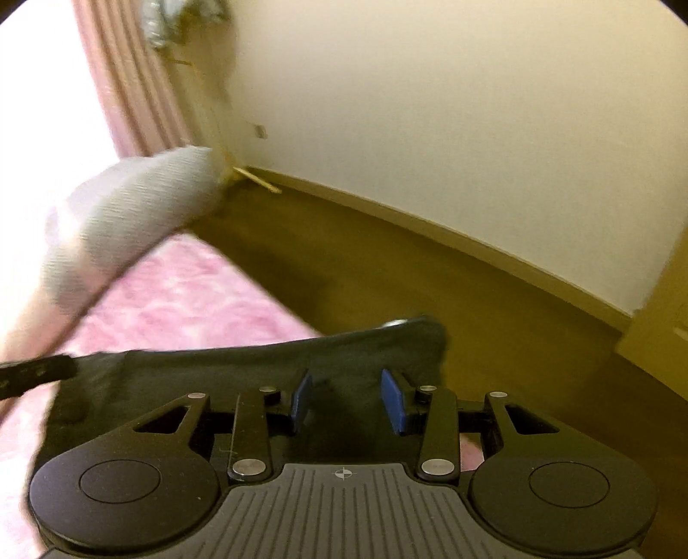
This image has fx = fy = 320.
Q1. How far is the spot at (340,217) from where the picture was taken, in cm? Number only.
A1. 148.6

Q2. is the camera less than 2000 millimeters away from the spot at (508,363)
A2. yes

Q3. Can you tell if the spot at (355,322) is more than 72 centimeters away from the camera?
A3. yes

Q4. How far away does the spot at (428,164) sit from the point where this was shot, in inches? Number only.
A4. 44.1

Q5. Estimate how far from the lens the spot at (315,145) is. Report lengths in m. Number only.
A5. 1.454

